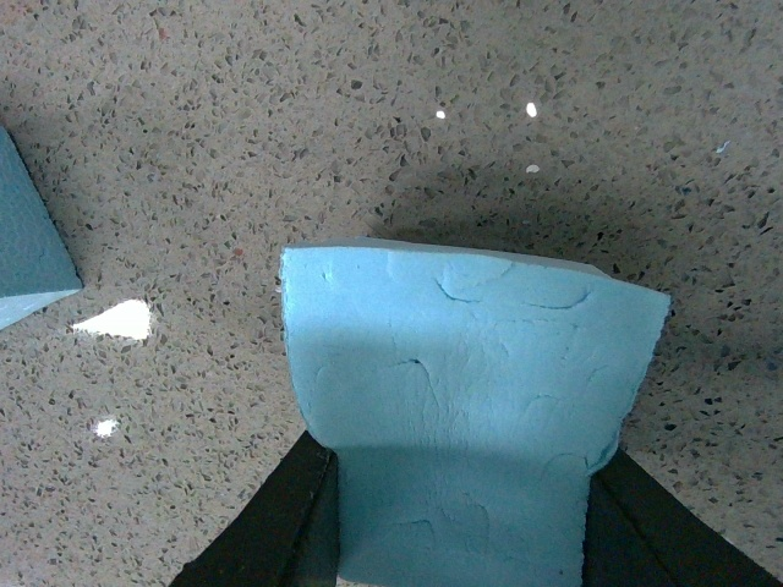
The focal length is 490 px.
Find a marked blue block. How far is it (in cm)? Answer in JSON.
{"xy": [466, 378], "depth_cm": 7.5}
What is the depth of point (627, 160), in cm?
12.5
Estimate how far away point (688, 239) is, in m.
0.124
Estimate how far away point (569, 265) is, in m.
0.076
